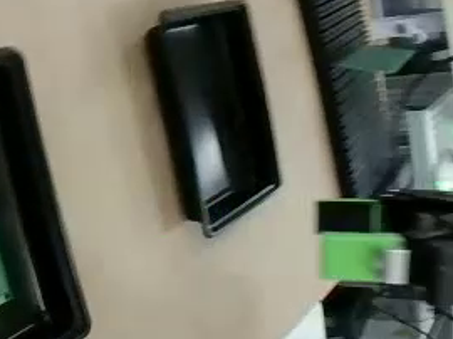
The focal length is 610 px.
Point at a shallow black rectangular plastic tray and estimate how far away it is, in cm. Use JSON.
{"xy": [212, 91], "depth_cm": 54.6}
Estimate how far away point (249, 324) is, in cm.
60.9
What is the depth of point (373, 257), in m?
0.269
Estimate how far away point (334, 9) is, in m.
0.731
